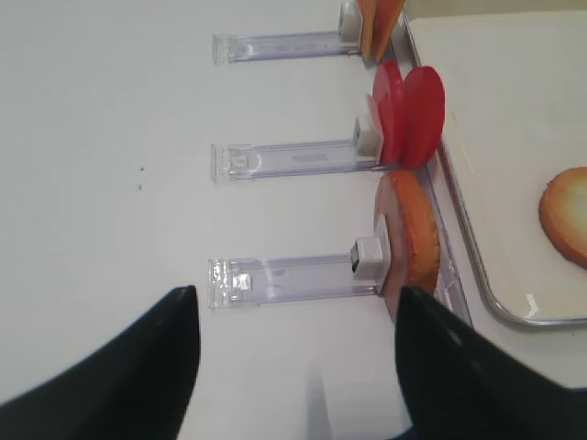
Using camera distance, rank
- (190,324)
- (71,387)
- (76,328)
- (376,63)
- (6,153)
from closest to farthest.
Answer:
(71,387) < (190,324) < (76,328) < (6,153) < (376,63)

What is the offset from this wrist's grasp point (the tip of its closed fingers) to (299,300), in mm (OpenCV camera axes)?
(3, 47, 213)

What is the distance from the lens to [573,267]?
346mm

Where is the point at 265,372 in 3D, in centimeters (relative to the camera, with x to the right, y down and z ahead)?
(-2.0, 11.8, 30.8)

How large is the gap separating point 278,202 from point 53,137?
0.22m

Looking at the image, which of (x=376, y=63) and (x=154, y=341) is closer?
(x=154, y=341)

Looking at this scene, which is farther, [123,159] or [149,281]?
[123,159]

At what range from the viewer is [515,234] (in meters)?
0.36

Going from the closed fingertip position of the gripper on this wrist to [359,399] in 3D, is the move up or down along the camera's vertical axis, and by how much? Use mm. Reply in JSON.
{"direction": "down", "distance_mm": 104}

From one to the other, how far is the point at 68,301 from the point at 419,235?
0.851 ft

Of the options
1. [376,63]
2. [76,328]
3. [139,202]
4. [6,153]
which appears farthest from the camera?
[376,63]

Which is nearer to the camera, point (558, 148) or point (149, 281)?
point (149, 281)

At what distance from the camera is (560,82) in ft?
1.46

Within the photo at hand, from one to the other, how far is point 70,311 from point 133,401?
11.62 inches

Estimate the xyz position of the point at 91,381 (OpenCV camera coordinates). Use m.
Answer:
(-0.033, 0.030, 0.074)

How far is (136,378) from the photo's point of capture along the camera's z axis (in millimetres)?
78

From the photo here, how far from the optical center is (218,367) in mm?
310

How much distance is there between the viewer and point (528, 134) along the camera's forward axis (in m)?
0.41

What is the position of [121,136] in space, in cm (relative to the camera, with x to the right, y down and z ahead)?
(-16.1, -5.9, 42.1)

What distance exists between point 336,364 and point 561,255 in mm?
196

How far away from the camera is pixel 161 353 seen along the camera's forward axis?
0.09m

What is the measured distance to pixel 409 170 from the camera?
0.39 m

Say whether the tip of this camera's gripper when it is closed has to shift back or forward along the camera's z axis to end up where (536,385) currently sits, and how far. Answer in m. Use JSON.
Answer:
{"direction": "back", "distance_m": 0.049}

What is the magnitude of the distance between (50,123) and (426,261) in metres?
0.37

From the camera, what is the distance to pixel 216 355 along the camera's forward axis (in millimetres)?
314

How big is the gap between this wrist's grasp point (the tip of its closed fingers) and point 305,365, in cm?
20.8

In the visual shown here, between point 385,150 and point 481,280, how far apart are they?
0.405 feet
